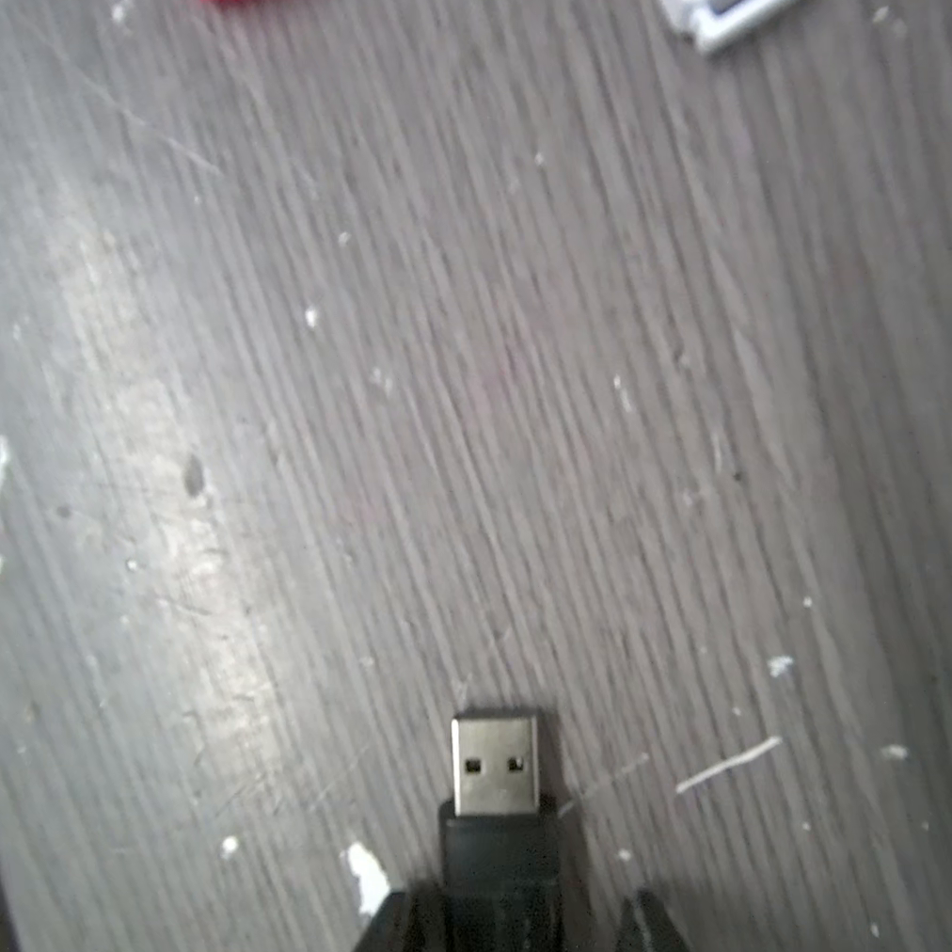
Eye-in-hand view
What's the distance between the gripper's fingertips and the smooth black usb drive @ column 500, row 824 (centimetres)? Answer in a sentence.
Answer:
From the fingertips, the distance to the smooth black usb drive @ column 500, row 824 comes to 2.2 centimeters.
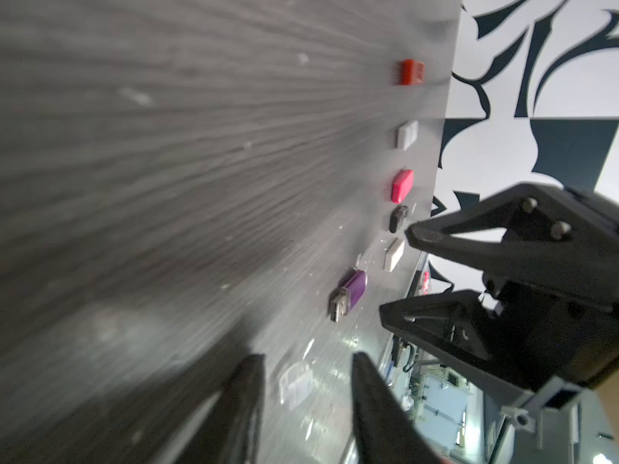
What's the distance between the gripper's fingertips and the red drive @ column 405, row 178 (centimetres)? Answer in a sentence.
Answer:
From the fingertips, the distance to the red drive @ column 405, row 178 comes to 20.8 centimeters.
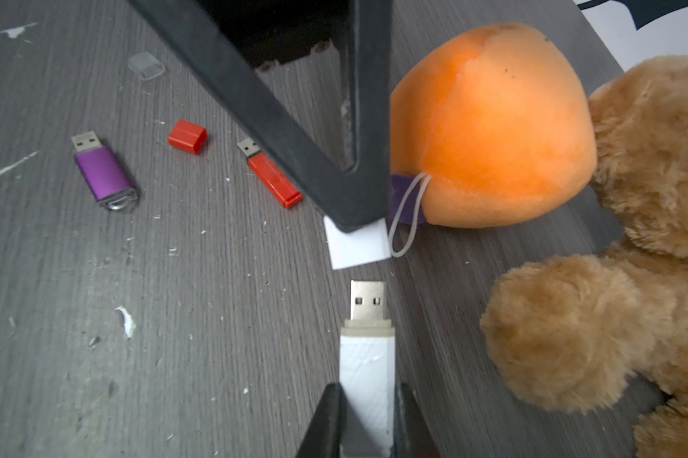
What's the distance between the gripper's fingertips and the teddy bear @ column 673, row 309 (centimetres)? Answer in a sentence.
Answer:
From the fingertips, the distance to the teddy bear @ column 673, row 309 comes to 15.0 centimeters.
